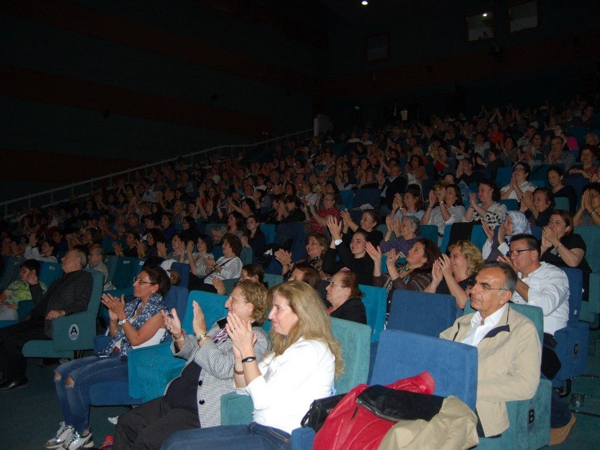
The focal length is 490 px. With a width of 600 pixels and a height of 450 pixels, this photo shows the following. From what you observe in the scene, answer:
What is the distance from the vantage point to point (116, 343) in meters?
3.04

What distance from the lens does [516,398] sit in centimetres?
178

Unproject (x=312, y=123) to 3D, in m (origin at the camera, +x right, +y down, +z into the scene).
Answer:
(0.37, -3.09, 14.99)

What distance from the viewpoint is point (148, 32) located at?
11.2 m

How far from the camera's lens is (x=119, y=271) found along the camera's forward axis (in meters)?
5.23

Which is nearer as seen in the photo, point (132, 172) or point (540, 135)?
point (540, 135)

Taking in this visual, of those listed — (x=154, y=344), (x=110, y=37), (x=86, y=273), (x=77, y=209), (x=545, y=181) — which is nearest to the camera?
(x=154, y=344)

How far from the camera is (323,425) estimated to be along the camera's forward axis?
1625 mm

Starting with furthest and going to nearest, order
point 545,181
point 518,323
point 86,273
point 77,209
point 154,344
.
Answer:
point 77,209 → point 545,181 → point 86,273 → point 154,344 → point 518,323

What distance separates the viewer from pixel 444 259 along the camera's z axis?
9.20ft

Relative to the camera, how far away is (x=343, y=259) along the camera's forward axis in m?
3.79

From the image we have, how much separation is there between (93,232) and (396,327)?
4777 millimetres

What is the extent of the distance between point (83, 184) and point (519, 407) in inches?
408

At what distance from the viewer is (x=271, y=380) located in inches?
72.2

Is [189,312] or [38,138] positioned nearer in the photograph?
[189,312]

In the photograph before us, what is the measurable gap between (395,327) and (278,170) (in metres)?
6.33

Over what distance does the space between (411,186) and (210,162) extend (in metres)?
6.22

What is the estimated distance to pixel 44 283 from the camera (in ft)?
15.3

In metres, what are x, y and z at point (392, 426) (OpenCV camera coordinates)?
(0.29, 0.63, 1.53)

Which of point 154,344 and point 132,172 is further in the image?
point 132,172

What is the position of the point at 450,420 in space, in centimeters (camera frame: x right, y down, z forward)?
(45, 58, 145)

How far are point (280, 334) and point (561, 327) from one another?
150cm

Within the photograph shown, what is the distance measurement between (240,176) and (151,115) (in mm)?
3764
